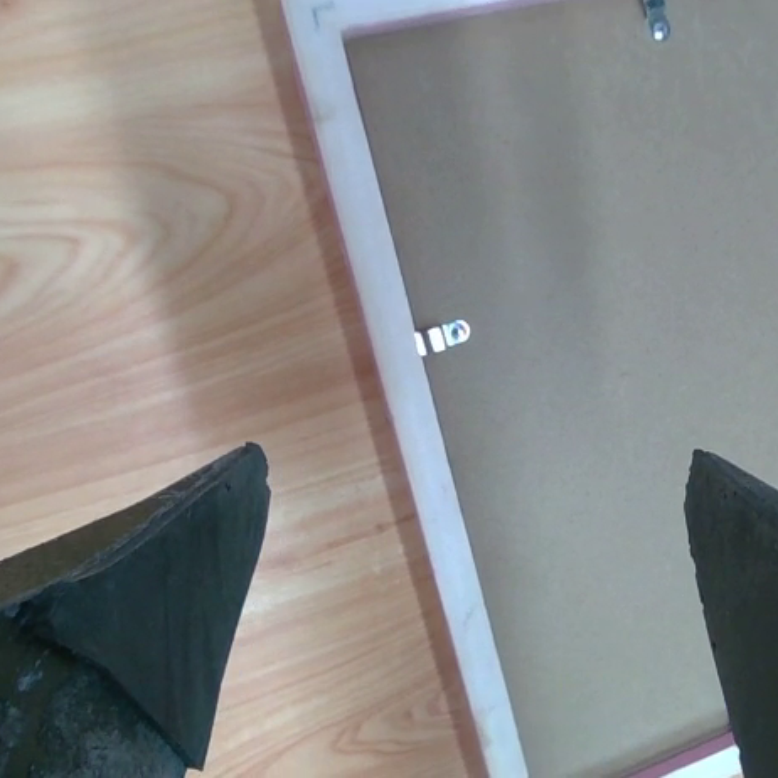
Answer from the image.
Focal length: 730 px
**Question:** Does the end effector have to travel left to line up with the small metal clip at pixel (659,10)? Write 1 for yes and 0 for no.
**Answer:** 0

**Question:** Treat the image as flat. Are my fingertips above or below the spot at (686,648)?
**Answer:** The fingertips appear above the spot at (686,648) in the image.

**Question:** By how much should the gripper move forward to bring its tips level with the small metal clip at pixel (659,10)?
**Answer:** Looks like 18.8 cm.

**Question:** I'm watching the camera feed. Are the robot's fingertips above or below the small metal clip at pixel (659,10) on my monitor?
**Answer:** In the photo, the robot's fingertips are below the small metal clip at pixel (659,10).

